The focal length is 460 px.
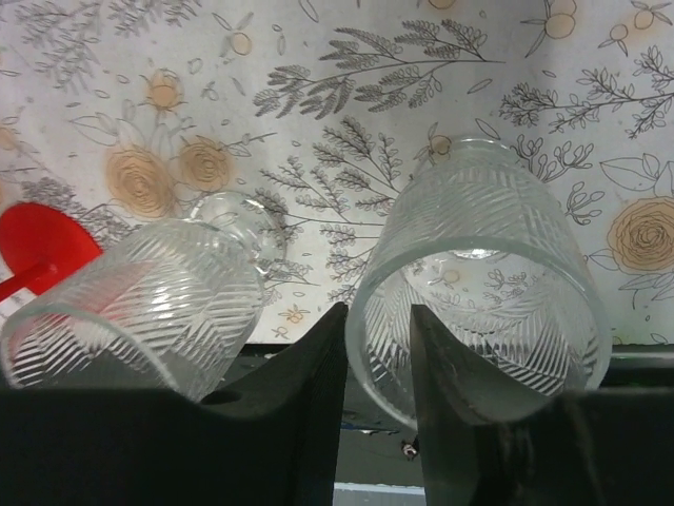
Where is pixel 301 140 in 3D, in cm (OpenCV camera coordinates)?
(-1.6, -5.3, 22.0)

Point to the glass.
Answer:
[479, 211]

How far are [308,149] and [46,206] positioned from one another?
0.546 feet

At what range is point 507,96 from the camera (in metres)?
0.19

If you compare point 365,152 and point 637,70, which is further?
point 365,152

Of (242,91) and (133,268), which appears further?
(242,91)

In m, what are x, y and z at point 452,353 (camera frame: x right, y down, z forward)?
(0.025, 0.022, 0.097)

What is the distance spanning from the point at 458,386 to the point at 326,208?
0.538 feet

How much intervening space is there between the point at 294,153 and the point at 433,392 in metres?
0.16

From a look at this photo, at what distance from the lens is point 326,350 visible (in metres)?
0.10

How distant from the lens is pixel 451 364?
9.1cm

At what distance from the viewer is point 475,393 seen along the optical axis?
0.245 ft

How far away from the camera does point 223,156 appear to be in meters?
0.23

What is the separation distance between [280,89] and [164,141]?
0.07 meters

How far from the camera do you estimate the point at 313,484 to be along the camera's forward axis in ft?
0.26

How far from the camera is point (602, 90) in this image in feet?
0.58

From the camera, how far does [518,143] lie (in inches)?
7.66

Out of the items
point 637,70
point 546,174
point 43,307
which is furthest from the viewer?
point 546,174
